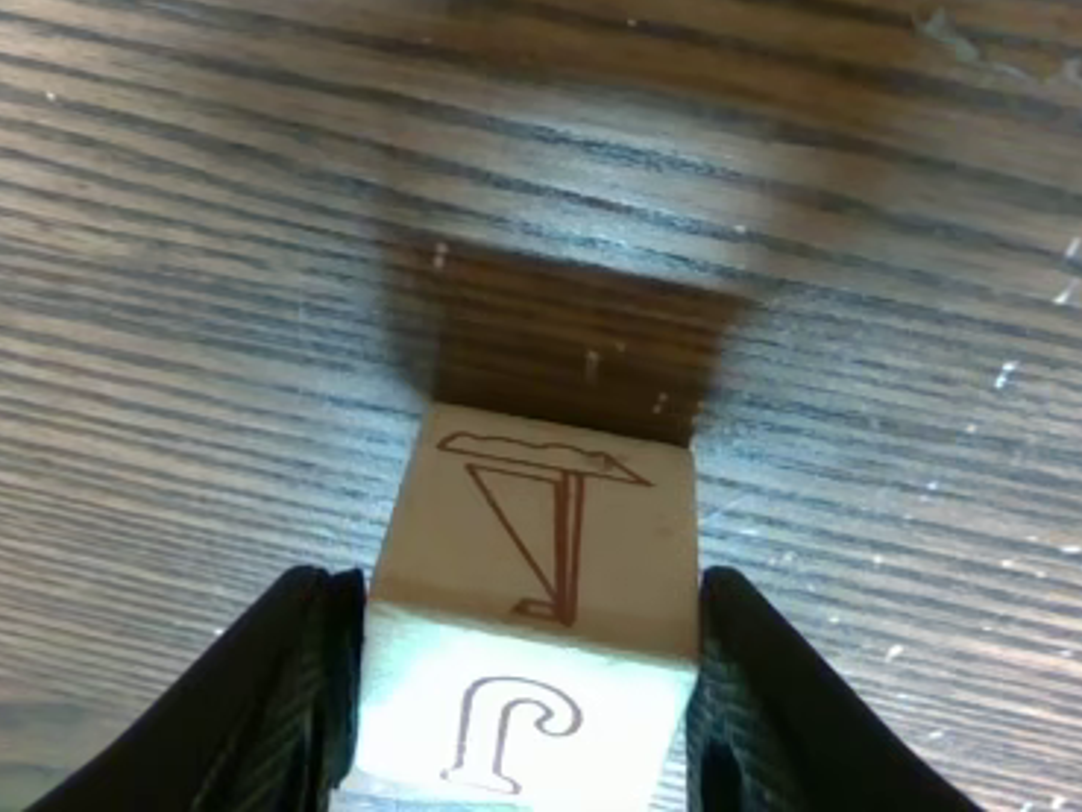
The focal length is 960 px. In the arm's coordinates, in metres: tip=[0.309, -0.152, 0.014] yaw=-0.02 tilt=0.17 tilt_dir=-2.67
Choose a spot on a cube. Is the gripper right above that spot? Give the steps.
Cube: at (529, 622)
Where the gripper would land: (480, 623)
Error right in the picture ≈ 0.006 m
Error up in the picture ≈ 0.010 m
Picture right, in the arm's axes = (cos(yaw), sin(yaw)) = (cos(-0.02), sin(-0.02)) = (1.000, -0.020)
Picture up, in the arm's axes = (-sin(yaw), cos(yaw)) = (0.020, 1.000)
Move = error right * picture right + error up * picture up = 0.006 * (1.000, -0.020) + 0.010 * (0.020, 1.000) = (0.006, 0.010) m
New position = tip + move = (0.309, -0.152) + (0.006, 0.010) = (0.315, -0.142) m
Distance to move = sqrt(0.006^2 + 0.010^2) = 0.012 m
Lined up (within 0.02 m)? 0.012 < 0.02, so yes
